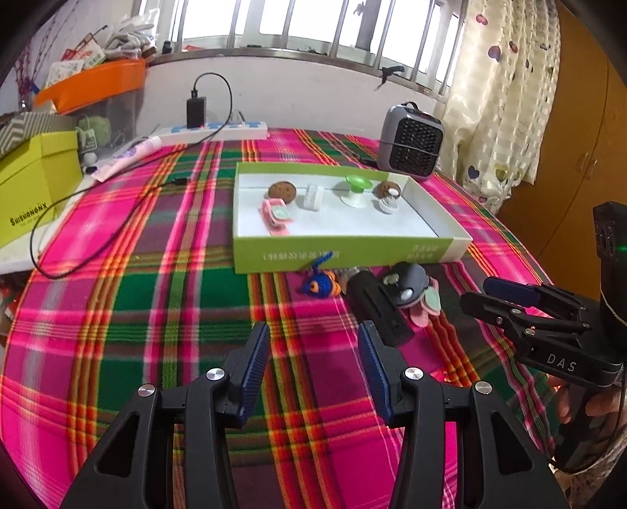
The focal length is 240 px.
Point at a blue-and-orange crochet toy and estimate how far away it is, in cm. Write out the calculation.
Pixel: (321, 285)
Edge pixels: (314, 262), (323, 298)
Apparent span = √((323 - 314)² + (298 - 262)²) = 37 px
Actual span ≈ 2.7 cm
Distance = focal length · actual span / apparent span = 240 · 2.7 / 37 = 17.5 cm
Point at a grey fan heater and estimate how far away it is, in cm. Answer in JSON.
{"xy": [412, 135], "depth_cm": 33.9}
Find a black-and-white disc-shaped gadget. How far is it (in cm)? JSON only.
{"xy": [406, 281], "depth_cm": 17.7}
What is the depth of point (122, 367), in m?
0.110
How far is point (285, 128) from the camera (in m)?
0.536
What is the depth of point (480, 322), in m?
0.188
